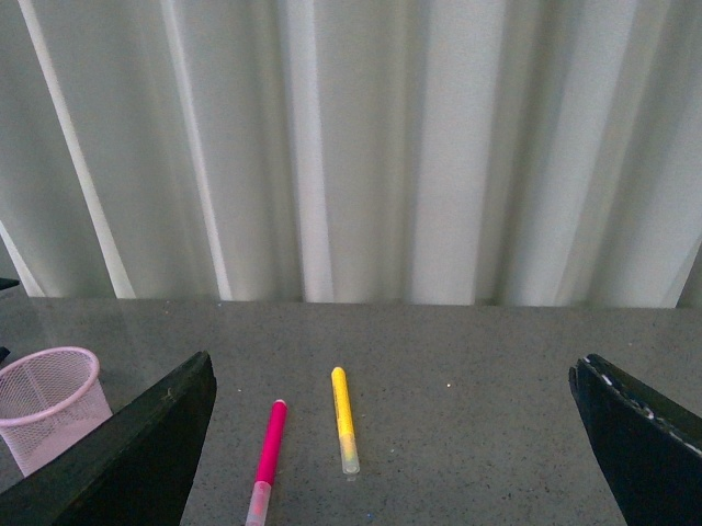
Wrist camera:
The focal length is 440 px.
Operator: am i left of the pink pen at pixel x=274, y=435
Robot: No
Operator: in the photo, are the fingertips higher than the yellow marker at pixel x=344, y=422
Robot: Yes
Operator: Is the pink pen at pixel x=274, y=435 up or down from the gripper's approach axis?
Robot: Down
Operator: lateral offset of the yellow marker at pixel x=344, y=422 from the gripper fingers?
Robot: Left 1.5 centimetres
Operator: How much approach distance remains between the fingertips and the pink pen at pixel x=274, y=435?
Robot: Around 21.3 centimetres
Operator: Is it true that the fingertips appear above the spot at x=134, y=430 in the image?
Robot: Yes
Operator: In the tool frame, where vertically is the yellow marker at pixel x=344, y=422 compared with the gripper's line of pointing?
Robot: Down 28.3 centimetres
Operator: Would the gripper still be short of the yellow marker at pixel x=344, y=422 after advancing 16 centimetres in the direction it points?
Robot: Yes
